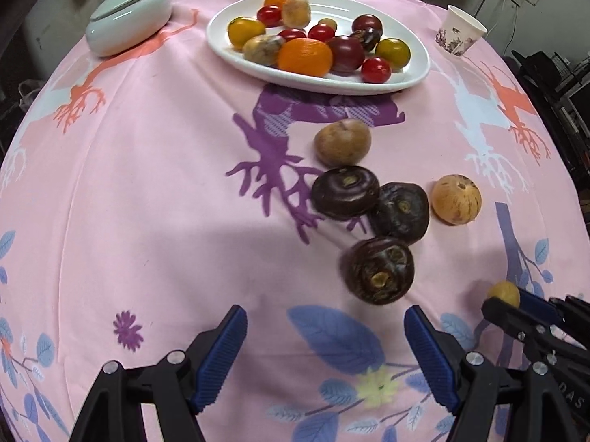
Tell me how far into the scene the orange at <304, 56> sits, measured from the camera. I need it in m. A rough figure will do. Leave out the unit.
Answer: 0.16
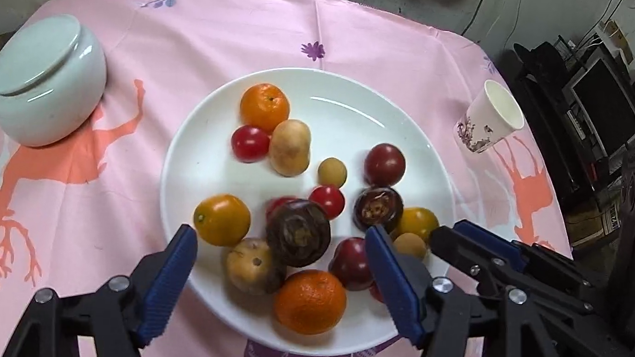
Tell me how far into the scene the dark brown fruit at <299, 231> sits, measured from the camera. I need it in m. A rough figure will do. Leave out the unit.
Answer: 0.16
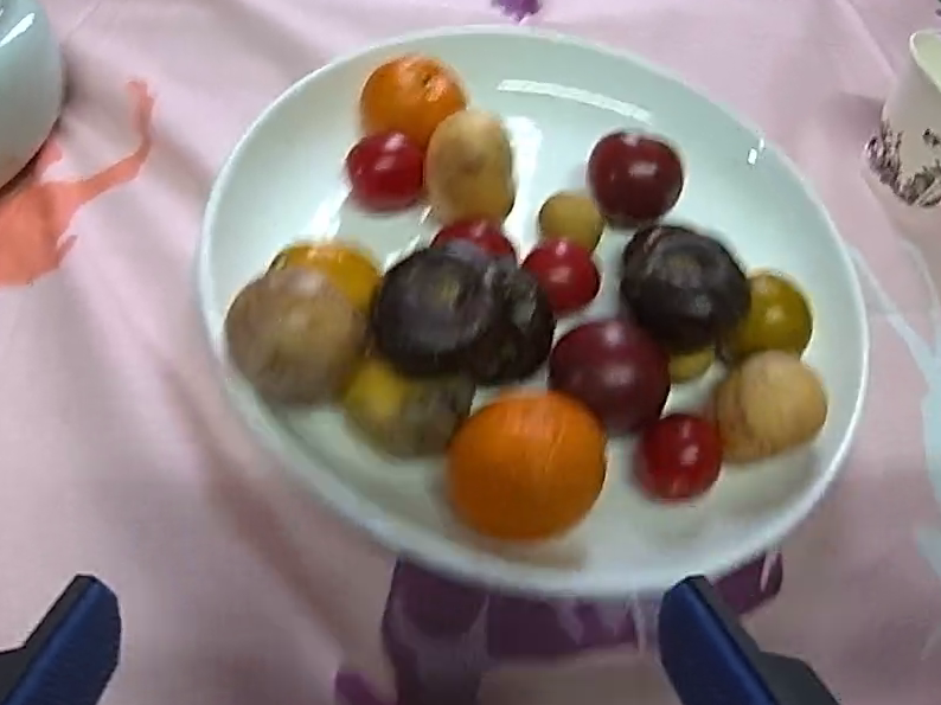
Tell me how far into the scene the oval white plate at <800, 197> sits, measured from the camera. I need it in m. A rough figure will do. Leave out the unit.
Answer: 0.28
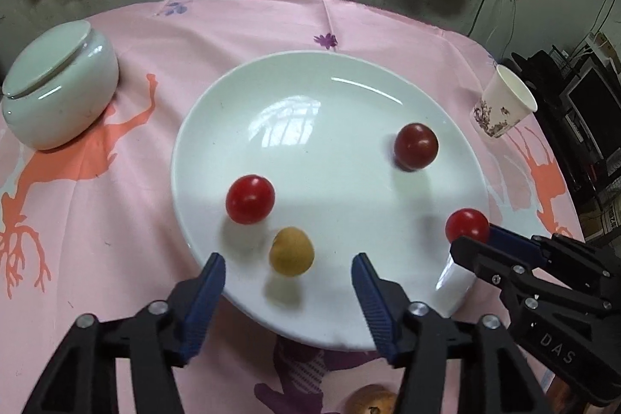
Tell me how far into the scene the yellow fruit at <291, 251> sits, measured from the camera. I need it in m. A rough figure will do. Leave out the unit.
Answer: 0.14
